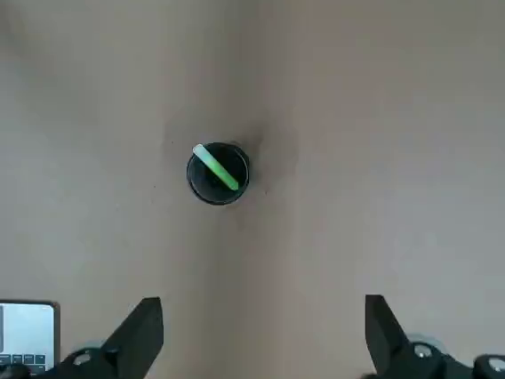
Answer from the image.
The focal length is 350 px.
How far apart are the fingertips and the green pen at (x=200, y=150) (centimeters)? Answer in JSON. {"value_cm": 34.3}
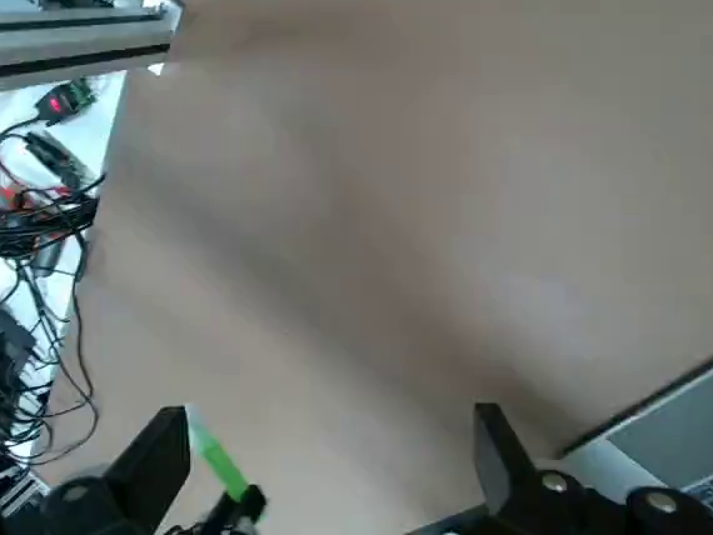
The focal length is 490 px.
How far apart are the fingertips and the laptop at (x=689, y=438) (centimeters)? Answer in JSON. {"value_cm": 44.1}
